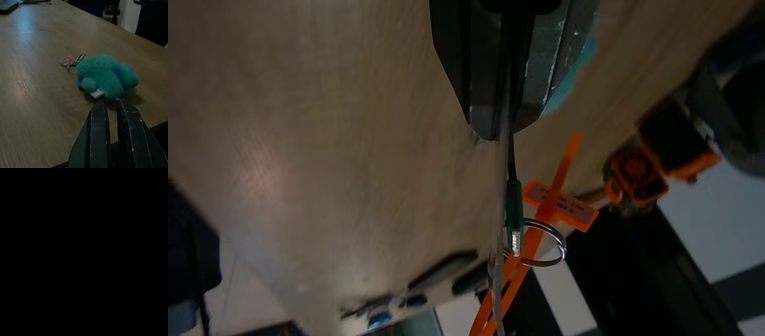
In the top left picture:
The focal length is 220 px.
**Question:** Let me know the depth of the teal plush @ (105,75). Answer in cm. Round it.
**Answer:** 32 centimetres

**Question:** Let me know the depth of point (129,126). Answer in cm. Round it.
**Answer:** 8 centimetres

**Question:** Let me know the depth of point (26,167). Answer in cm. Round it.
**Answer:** 21 centimetres

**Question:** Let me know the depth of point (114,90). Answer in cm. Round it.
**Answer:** 30 centimetres

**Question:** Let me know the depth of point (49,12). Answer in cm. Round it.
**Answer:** 78 centimetres

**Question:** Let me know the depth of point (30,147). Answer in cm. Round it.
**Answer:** 23 centimetres

